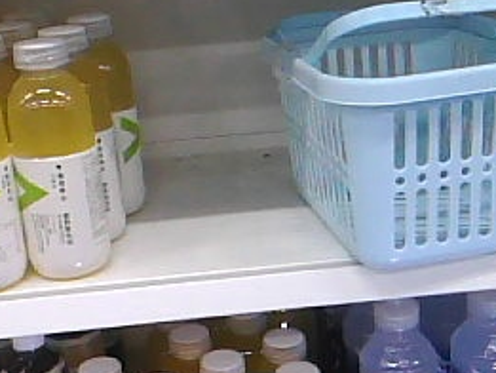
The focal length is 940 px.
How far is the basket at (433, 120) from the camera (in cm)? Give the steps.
Real size: about 19.2 cm
Opposite edges: (419, 2), (451, 257)
Size in pixels = sqrt((451 - 419)^2 + (257 - 2)^2) = 257 px
Distance from the camera = focal length * real size / size in pixels = 940 * 19.2 / 257 = 70.2 cm
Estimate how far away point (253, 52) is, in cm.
102.4
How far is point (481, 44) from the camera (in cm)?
80.9
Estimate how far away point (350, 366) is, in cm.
91.6
